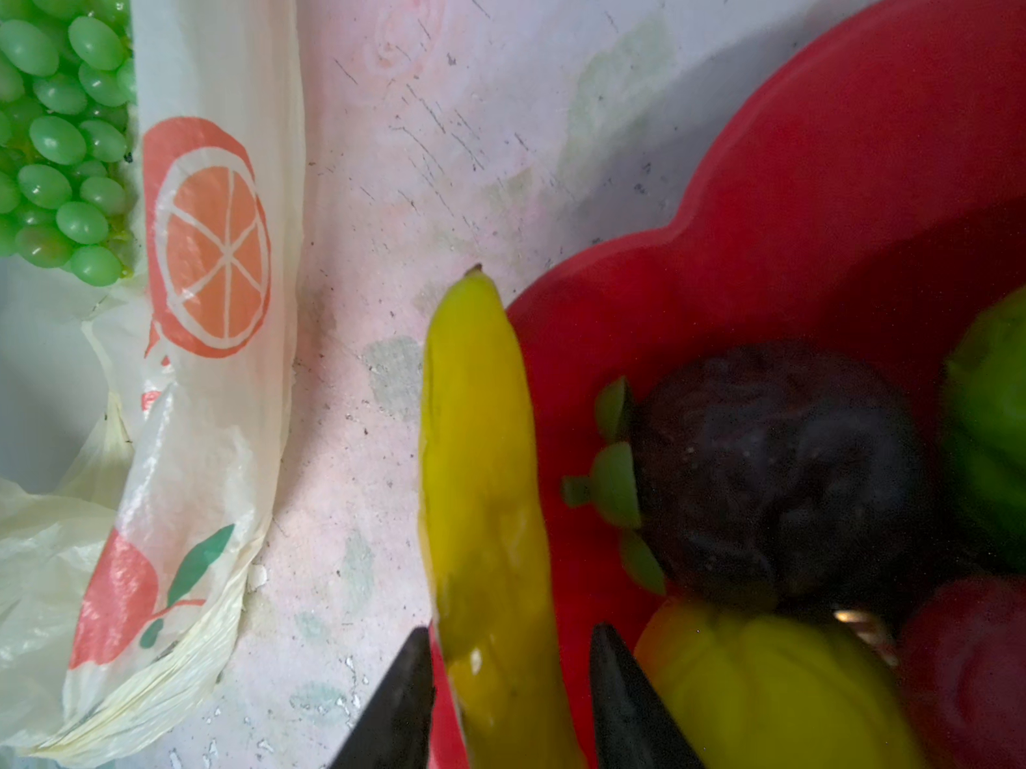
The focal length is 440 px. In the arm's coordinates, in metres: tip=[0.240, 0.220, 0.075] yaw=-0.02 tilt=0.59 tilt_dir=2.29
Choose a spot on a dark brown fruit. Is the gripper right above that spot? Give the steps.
Dark brown fruit: at (777, 462)
Going straight down, the gripper lands at: (502, 639)
Gap right in the picture ≈ 0.051 m
Gap up in the picture ≈ 0.040 m
Picture right, in the arm's axes = (cos(yaw), sin(yaw)) = (cos(-0.02), sin(-0.02)) = (1.000, -0.020)
Picture up, in the arm's axes = (-sin(yaw), cos(yaw)) = (0.020, 1.000)
Move = gap right × picture right + gap up × picture up = 0.051 × (1.000, -0.020) + 0.040 × (0.020, 1.000) = (0.052, 0.039) m
Goal = tip + move = (0.240, 0.220) + (0.052, 0.039) = (0.292, 0.259) m
Distance to move = √(0.052² + 0.039²) = 0.065 m
Lined up (within 0.02 m)? 0.065 ≥ 0.02, so no
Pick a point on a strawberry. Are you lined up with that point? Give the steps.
Strawberry: at (1012, 670)
Going straight down, the gripper lands at: (502, 639)
Gap right in the picture ≈ 0.082 m
Gap up in the picture ≈ 0.015 m, after correcting for the viewing angle (in raw pixels, the point is below the landing spot)
Picture right, in the arm's axes = (cos(yaw), sin(yaw)) = (cos(-0.02), sin(-0.02)) = (1.000, -0.020)
Picture up, in the arm's axes = (-sin(yaw), cos(yaw)) = (0.020, 1.000)
Move = gap right × picture right + gap up × picture up = 0.082 × (1.000, -0.020) + 0.015 × (0.020, 1.000) = (0.082, 0.013) m
Goal = tip + move = (0.240, 0.220) + (0.082, 0.013) = (0.322, 0.233) m
Distance to move = √(0.082² + 0.013²) = 0.083 m
Lined up (within 0.02 m)? 0.083 ≥ 0.02, so no
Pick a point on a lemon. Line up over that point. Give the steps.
Lemon: at (771, 692)
Going straight down, the gripper lands at: (502, 639)
Gap right in the picture ≈ 0.051 m
Gap up in the picture ≈ 0.002 m
Picture right, in the arm's axes = (cos(yaw), sin(yaw)) = (cos(-0.02), sin(-0.02)) = (1.000, -0.020)
Picture up, in the arm's axes = (-sin(yaw), cos(yaw)) = (0.020, 1.000)
Move = gap right × picture right + gap up × picture up = 0.051 × (1.000, -0.020) + 0.002 × (0.020, 1.000) = (0.051, 0.001) m
Goal = tip + move = (0.240, 0.220) + (0.051, 0.001) = (0.291, 0.221) m
Distance to move = √(0.051² + 0.001²) = 0.051 m
Lined up to begin with (within 0.02 m)? 0.051 ≥ 0.02, so no
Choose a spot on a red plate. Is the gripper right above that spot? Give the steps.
Red plate: at (885, 157)
Going straight down, the gripper lands at: (502, 639)
Gap right in the picture ≈ 0.071 m
Gap up in the picture ≈ 0.096 m
Picture right, in the arm's axes = (cos(yaw), sin(yaw)) = (cos(-0.02), sin(-0.02)) = (1.000, -0.020)
Picture up, in the arm's axes = (-sin(yaw), cos(yaw)) = (0.020, 1.000)
Move = gap right × picture right + gap up × picture up = 0.071 × (1.000, -0.020) + 0.096 × (0.020, 1.000) = (0.073, 0.095) m
Goal = tip + move = (0.240, 0.220) + (0.073, 0.095) = (0.313, 0.315) m
Distance to move = √(0.073² + 0.095²) = 0.120 m
Lined up (within 0.02 m)? 0.120 ≥ 0.02, so no
